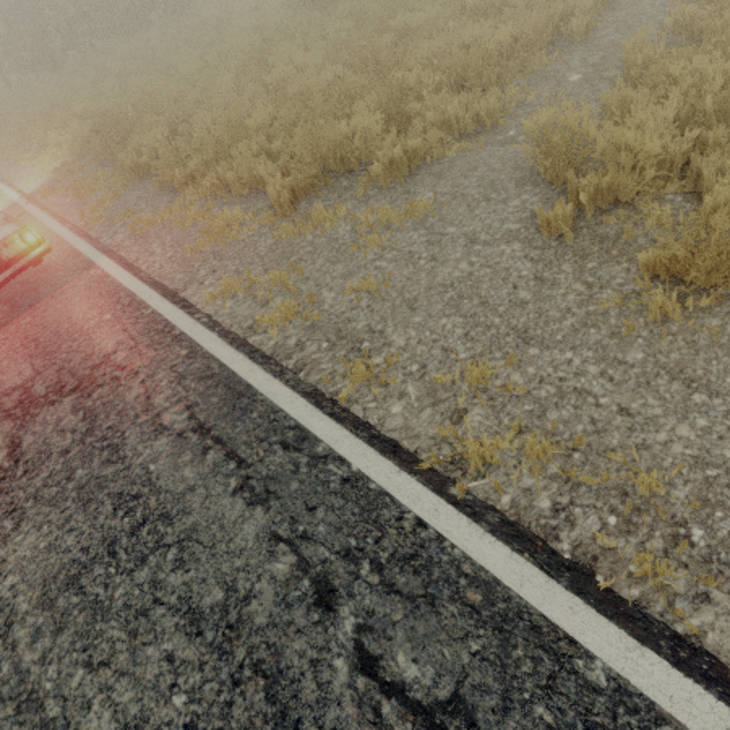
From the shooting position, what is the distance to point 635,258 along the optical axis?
4137mm

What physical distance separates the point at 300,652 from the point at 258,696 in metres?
0.27

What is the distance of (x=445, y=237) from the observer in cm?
507

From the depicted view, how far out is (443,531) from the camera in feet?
9.64

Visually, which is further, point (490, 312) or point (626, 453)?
point (490, 312)

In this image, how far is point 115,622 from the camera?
3.02 meters

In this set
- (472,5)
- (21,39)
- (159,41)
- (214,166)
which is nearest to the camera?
(214,166)

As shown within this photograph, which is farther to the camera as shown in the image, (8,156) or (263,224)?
(8,156)

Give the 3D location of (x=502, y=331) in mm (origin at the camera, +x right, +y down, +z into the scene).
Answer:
(1024, -264, 4028)

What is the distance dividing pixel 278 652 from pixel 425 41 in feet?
27.0

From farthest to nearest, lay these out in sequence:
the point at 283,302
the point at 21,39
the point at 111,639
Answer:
the point at 21,39
the point at 283,302
the point at 111,639

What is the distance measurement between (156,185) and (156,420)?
6022mm

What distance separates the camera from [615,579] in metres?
2.67

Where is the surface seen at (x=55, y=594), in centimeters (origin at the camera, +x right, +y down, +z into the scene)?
(-199, 147, 326)

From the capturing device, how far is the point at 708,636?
243 centimetres

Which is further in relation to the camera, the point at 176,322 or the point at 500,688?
the point at 176,322

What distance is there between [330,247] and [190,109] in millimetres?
7527

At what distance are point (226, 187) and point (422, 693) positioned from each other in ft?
23.1

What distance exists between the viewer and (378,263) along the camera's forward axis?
5108 mm

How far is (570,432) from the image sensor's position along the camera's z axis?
130 inches

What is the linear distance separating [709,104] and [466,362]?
352 centimetres

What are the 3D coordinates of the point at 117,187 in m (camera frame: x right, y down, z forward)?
(-4.55, -3.27, 9.03)

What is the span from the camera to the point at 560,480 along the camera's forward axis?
3.10m
